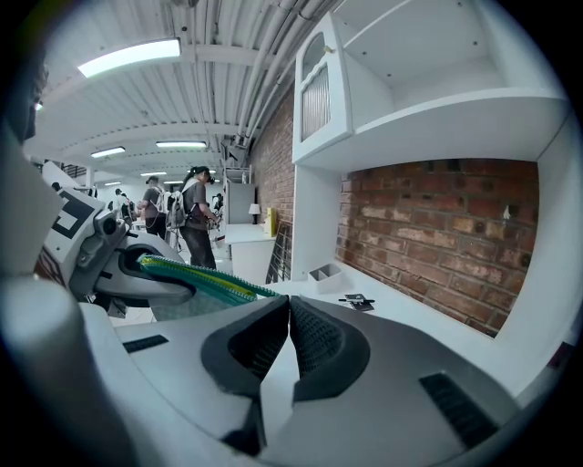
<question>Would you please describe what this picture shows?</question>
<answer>A robot's gripper is in front of a white desk and shelving unit against a brick wall, with another gripper holding a pouch with a green and yellow edge on the left and people standing in the bright room behind.</answer>
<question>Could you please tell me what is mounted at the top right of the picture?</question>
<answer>It is a white cabinet with an open shelf.</answer>
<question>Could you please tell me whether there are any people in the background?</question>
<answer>Yes, there are people standing in the background on the left.</answer>
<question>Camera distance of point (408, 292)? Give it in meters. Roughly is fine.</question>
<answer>0.4</answer>
